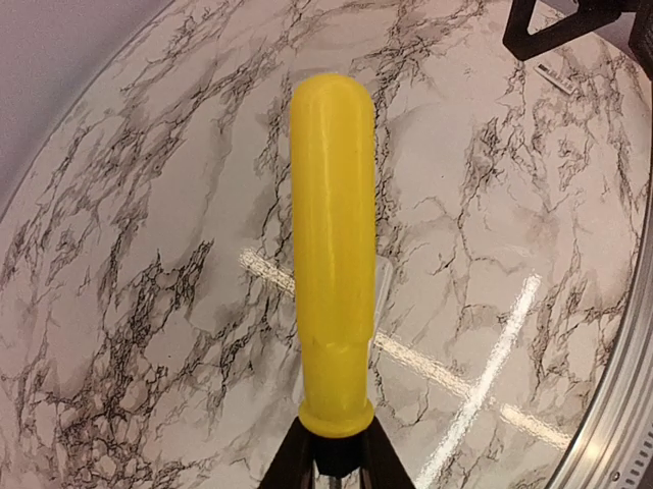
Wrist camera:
Q: How far off is point (x=443, y=213) from whoever took this picture? Measure in mm.
A: 291 mm
Q: Along the viewing direction, how far away is the handle at (x=333, y=255)? Measure in mm.
A: 65 mm
Q: Answer this for the image: point (x=232, y=420) closer to the camera than point (x=499, y=37)? Answer yes or no.
A: yes
Q: What distance separates point (x=145, y=403) from the camera? Measure in mm.
A: 262 mm
Q: Please compute the straight-line distance between point (x=499, y=37) and point (x=232, y=420). Measure in mm.
A: 518 mm
Q: If you measured from the camera, how much farther would point (x=500, y=49) be than point (x=566, y=400)? Measure in mm.
A: 97 mm
Q: What is the depth value of point (x=442, y=217)? Measure in mm.
A: 290 mm
